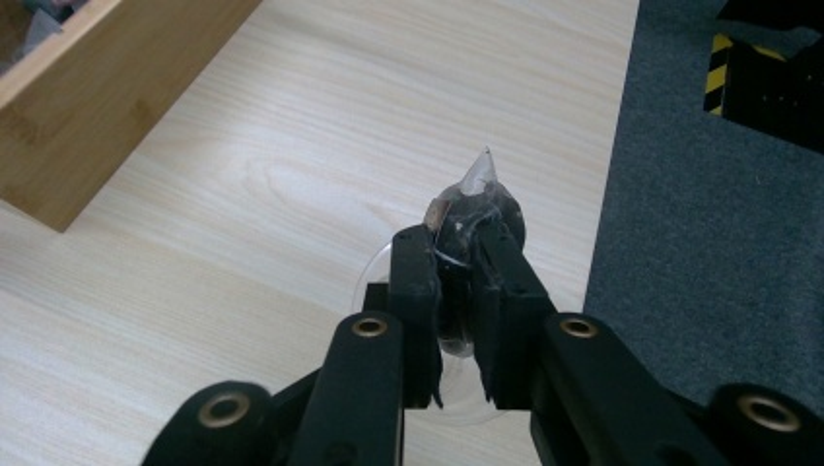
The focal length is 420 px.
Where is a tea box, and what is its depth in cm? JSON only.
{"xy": [88, 96], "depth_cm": 22.3}
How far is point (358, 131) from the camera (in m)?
0.290
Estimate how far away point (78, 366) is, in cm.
21.4
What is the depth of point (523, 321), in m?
0.077
